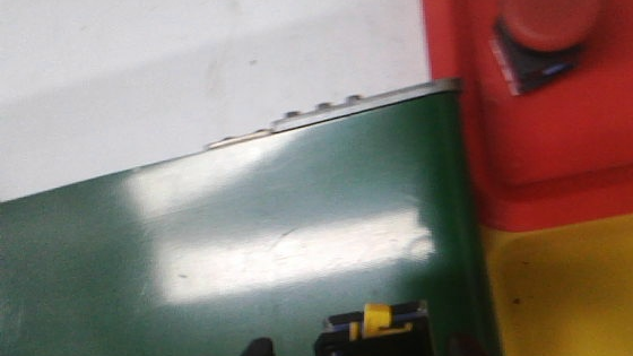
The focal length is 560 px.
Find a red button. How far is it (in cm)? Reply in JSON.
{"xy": [551, 7], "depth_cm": 21.1}
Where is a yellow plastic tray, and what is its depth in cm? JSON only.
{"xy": [608, 304], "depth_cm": 28.0}
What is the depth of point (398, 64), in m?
0.30
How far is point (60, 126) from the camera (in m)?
0.34
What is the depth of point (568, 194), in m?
0.26
